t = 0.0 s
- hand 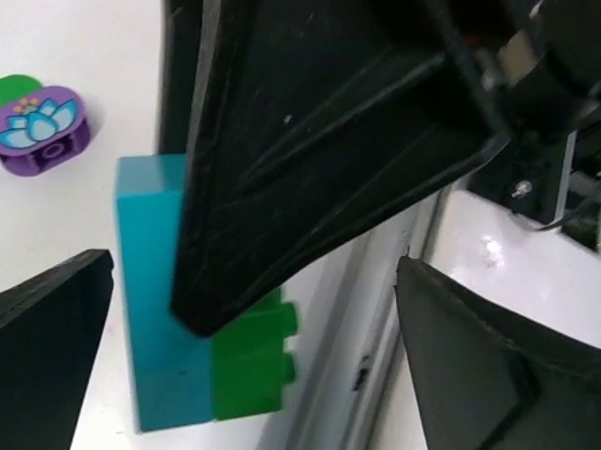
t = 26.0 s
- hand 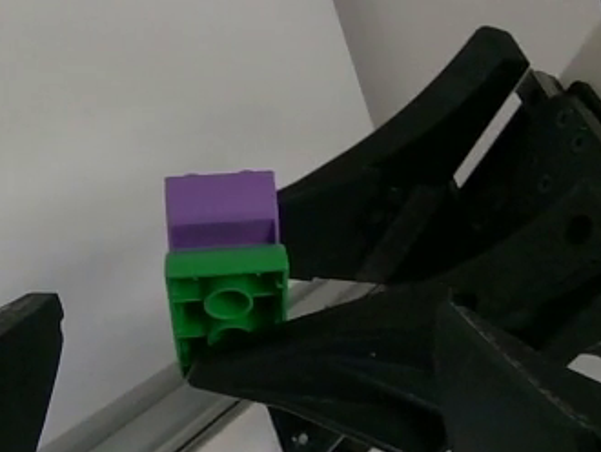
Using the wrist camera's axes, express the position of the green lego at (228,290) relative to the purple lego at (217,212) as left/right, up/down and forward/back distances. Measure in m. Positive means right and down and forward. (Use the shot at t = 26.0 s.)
[+0.004, +0.021, -0.011]
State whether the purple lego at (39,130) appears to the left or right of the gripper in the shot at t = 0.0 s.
left
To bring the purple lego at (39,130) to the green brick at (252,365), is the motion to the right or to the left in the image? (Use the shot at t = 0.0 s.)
right
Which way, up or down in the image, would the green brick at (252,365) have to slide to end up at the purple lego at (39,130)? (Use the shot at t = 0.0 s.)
up
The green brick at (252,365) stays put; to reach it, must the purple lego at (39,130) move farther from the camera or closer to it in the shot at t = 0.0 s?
closer
